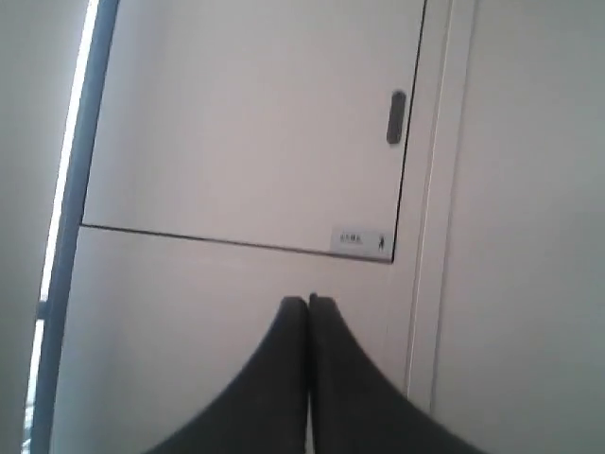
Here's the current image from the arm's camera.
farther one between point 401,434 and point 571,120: point 571,120
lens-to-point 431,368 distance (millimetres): 970
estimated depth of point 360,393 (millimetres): 75
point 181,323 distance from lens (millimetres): 1006
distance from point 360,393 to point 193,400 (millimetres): 1028
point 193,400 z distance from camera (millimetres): 998
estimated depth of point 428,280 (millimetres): 976
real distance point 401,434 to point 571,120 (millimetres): 1074
